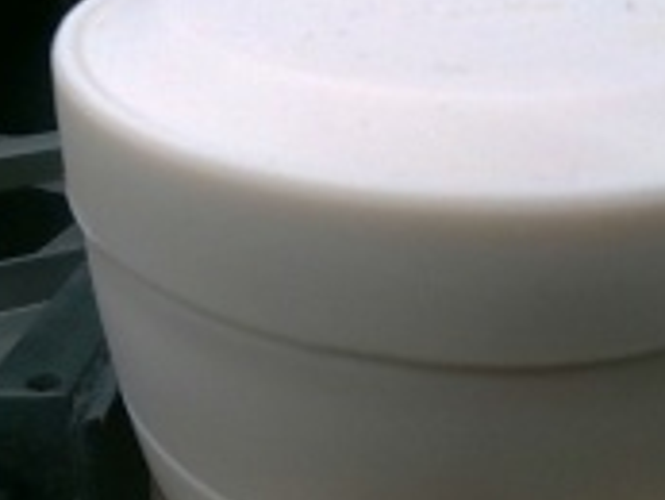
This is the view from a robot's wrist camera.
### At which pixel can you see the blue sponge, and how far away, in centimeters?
No blue sponge in view, so I can't say.

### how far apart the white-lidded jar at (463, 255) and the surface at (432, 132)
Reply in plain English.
From the white-lidded jar at (463, 255) to the surface at (432, 132) it is 0.8 cm.

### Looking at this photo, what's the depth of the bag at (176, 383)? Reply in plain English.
I don't see any bag in this image.

